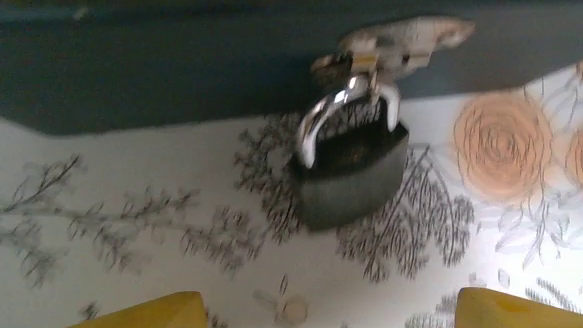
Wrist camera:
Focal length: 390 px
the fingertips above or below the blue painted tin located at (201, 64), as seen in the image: Below.
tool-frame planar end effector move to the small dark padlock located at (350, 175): 0.5 cm to the right and 2.9 cm up.
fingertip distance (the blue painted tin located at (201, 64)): 6.3 cm.
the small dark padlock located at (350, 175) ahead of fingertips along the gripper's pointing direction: 1.3 cm.
